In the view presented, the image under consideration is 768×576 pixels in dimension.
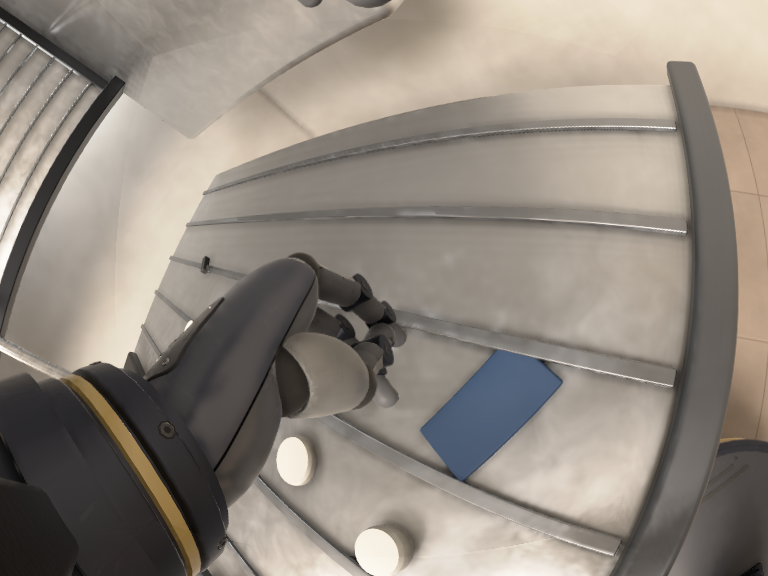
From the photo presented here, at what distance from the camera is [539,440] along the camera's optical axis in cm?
25.3

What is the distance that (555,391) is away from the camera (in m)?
0.260

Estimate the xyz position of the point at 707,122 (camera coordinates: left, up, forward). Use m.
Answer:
(-0.348, 0.178, 0.218)

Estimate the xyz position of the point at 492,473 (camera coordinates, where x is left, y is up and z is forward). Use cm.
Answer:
(-9.6, -16.5, 26.3)

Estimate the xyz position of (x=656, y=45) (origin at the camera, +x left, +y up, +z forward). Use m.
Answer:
(-0.977, 0.869, 0.724)

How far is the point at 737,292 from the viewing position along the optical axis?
0.170 metres

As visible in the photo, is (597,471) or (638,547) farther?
(597,471)

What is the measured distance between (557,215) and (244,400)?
1.112ft

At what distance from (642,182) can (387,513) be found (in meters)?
0.435

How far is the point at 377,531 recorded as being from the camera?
26.8cm

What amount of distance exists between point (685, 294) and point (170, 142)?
2133 mm

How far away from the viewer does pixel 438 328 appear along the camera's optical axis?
351 millimetres

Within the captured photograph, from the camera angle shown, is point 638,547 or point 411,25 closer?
point 638,547

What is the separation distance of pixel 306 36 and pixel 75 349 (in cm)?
184.6

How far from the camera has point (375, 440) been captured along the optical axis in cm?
33.7

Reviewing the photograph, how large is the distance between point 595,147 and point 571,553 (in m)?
0.415

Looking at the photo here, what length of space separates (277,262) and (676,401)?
0.295 metres

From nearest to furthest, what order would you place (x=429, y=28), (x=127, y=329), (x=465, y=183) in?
1. (x=465, y=183)
2. (x=429, y=28)
3. (x=127, y=329)

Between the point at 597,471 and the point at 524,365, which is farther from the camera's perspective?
the point at 524,365

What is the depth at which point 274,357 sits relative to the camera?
0.092 metres

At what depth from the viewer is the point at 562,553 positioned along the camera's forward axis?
7.64 inches

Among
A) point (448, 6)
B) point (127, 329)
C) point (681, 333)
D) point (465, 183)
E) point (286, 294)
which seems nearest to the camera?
point (286, 294)

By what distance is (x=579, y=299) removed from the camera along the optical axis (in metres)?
0.281
